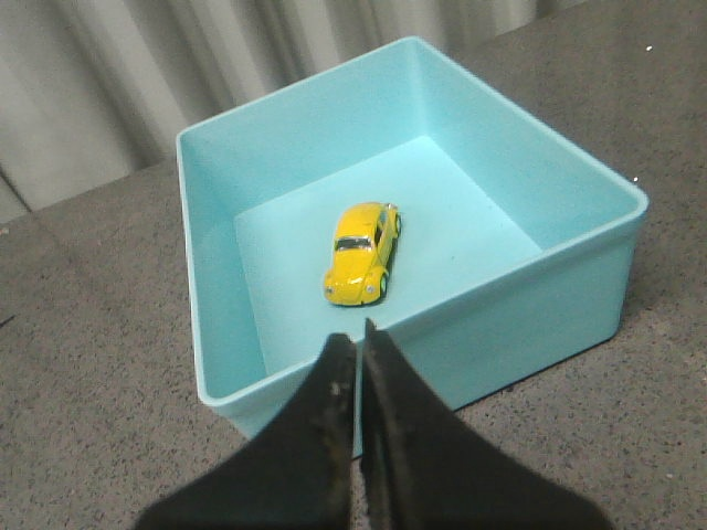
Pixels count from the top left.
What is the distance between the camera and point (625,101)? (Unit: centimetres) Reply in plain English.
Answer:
Somewhere near 52.9 cm.
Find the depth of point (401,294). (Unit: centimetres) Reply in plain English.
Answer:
Close to 41.0 cm.
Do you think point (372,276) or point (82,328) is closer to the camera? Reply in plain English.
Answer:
I'd say point (372,276).
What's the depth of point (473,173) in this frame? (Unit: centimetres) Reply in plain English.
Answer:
It's roughly 47.3 cm from the lens.
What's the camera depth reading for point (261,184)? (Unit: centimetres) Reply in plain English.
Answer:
That's 54.2 cm.
